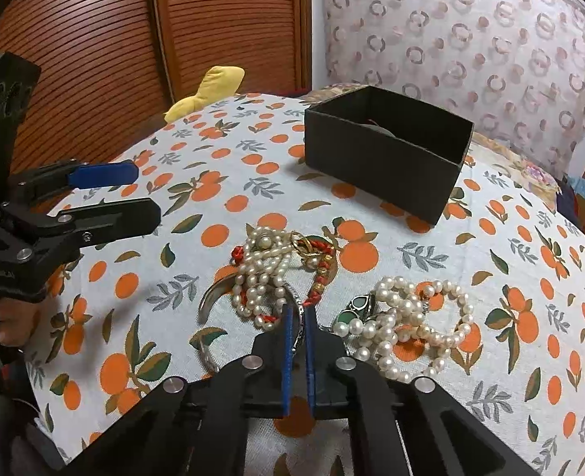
Q: Along the viewing direction, how far away is the spot at pixel (388, 51)?
A: Estimated at 1.450 m.
Q: From where this photo was taken, how far away is the spot at pixel (226, 262)?
A: 0.161 m from the camera.
Q: Tell me the distance from the viewpoint to the spot at pixel (456, 171).
A: The depth is 0.134 m.
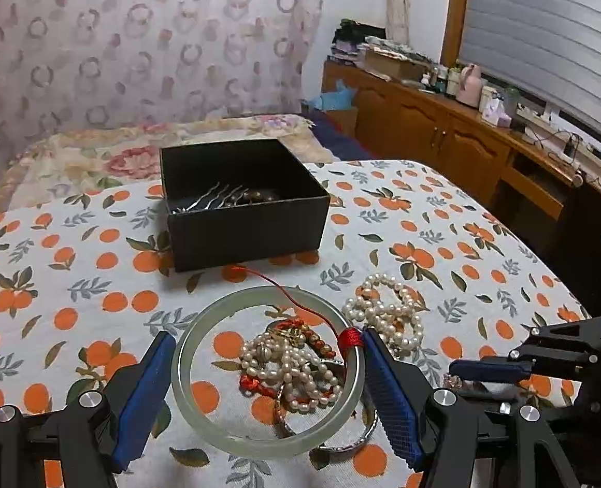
Q: Along the viewing direction, how far away is the spot at pixel (99, 24)?
A: Estimated at 1.247 m.
Q: From where this photo was taken, how far away is the spot at pixel (370, 34)?
A: 1.801 m from the camera.
Q: Tell me the distance from the viewpoint to the spot at pixel (414, 29).
A: The depth is 1.726 m.
